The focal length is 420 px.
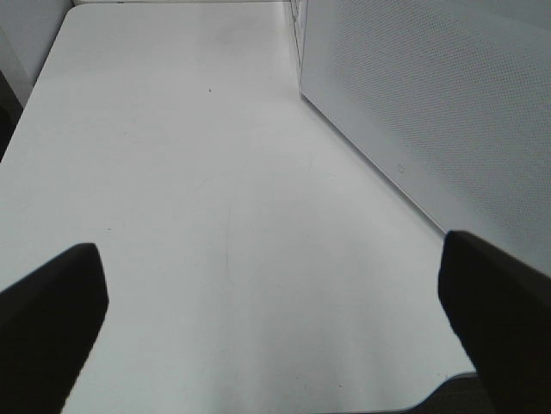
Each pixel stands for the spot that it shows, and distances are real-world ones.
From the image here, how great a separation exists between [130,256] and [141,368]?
0.339ft

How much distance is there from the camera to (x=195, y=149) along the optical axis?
1.583ft

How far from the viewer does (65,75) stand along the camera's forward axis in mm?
562

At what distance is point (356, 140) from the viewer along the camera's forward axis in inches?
18.49

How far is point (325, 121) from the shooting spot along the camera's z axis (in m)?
0.513

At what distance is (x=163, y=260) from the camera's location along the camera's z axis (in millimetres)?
395

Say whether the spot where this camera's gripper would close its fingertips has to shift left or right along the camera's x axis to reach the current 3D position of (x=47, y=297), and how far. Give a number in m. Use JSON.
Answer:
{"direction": "left", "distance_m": 0.048}

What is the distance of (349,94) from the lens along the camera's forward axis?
1.456ft

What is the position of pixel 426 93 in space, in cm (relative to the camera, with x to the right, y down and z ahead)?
(12.4, -7.7, 34.8)

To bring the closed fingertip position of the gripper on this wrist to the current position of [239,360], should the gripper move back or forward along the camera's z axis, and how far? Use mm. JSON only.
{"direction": "forward", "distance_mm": 219}

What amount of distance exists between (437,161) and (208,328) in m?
0.240

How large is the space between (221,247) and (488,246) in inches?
12.36

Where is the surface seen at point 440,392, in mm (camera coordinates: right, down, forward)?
(126, 155, 326)

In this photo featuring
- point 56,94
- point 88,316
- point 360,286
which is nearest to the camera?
point 88,316

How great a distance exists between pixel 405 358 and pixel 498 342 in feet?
0.882

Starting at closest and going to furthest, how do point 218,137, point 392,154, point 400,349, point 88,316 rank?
point 88,316 < point 400,349 < point 392,154 < point 218,137

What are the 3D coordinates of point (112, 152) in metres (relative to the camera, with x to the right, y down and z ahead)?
(-0.181, -0.040, 0.479)

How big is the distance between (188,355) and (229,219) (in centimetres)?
13.3

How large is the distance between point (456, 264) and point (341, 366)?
25.4 cm

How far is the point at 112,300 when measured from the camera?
1.215 ft

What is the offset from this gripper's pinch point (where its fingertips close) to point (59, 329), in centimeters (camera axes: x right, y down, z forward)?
(-4.8, 0.0, -2.4)

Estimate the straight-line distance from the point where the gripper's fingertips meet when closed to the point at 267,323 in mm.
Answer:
252

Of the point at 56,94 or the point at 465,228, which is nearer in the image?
the point at 465,228

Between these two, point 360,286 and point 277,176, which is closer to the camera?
point 360,286

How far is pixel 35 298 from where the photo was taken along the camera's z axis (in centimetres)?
8.8

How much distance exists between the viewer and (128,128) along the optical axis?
0.502m
